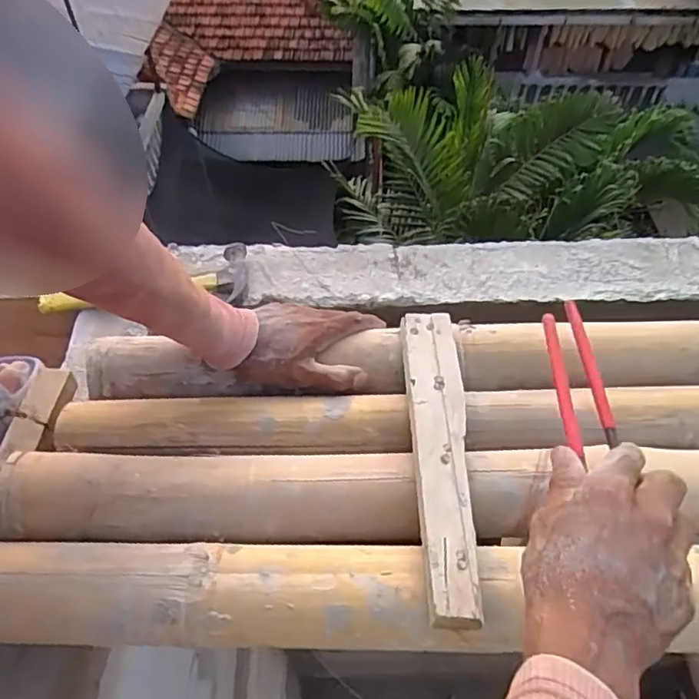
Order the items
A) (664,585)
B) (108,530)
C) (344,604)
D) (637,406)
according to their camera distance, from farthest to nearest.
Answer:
(637,406) > (108,530) > (344,604) > (664,585)

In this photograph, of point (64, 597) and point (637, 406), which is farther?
point (637, 406)

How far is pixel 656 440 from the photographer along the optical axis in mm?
508

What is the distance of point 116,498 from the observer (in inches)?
18.13

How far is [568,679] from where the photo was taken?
245 mm

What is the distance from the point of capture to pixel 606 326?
0.57 m

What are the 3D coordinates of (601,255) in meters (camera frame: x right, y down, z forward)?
(0.357, -0.133, 0.822)

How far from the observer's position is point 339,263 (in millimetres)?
831

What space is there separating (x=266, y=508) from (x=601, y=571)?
26.3 cm

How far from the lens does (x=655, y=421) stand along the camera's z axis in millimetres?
508

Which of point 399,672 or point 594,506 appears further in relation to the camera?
point 399,672

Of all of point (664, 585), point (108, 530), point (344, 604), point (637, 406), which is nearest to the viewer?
point (664, 585)

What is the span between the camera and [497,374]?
55.3 cm

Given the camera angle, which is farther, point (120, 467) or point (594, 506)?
point (120, 467)

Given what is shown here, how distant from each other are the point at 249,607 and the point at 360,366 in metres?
0.23

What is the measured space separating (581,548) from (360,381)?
281 mm

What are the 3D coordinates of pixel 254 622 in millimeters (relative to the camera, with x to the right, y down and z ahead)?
(-67, 193, 411)

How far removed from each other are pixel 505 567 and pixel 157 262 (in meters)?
0.35

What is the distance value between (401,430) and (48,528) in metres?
0.29

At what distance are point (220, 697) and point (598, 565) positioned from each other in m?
1.13

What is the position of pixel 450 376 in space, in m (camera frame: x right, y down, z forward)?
(0.087, 0.023, 0.500)

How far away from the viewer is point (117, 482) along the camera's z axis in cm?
46.4

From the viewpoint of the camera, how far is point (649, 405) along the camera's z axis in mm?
513
